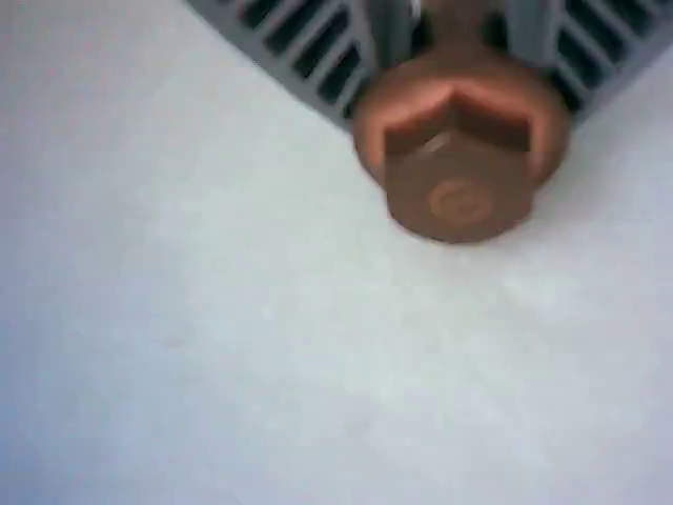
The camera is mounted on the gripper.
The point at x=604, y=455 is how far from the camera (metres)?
0.186 metres

